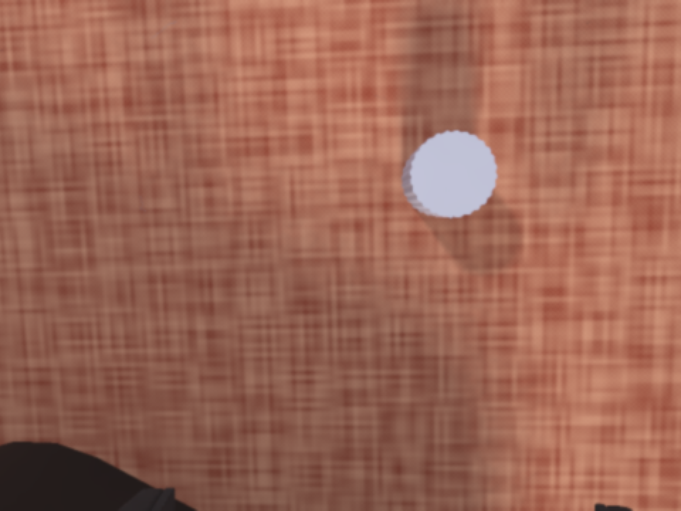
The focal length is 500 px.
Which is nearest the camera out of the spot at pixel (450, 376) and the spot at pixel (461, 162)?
The spot at pixel (461, 162).

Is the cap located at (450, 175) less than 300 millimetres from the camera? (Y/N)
Y.

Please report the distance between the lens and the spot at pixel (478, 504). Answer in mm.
176 millimetres.

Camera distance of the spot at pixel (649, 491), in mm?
173 millimetres.

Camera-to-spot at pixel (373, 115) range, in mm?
164 millimetres.

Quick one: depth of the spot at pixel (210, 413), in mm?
176 millimetres.

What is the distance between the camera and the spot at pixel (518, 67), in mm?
161 millimetres.

